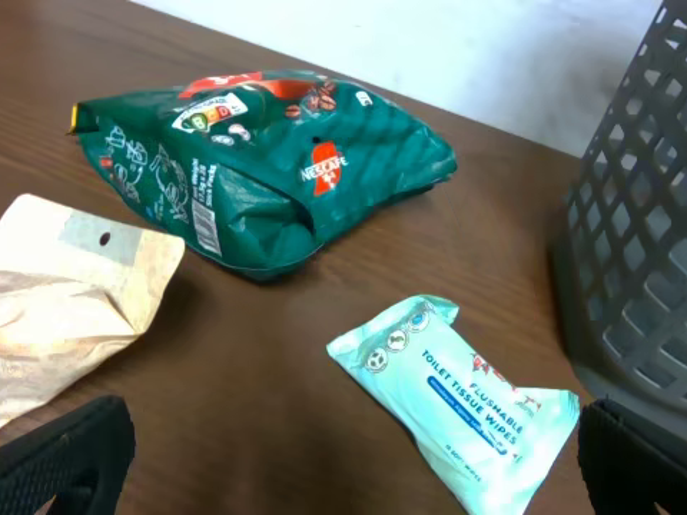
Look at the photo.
The camera is separated from the light blue wipes packet at x=457, y=401 by 22.5 cm.
Seen from the camera, of point x=309, y=49 and point x=481, y=296 the further one is point x=309, y=49.
The camera sees point x=392, y=146 at a depth of 34.2 cm.
Point x=611, y=159 lies at roughly 32.4 cm from the camera.
The extra depth of point x=304, y=226 over point x=88, y=361 is 8.5 cm.
Going straight from the light blue wipes packet at x=457, y=401 to point x=481, y=296 covers 13.9 cm.
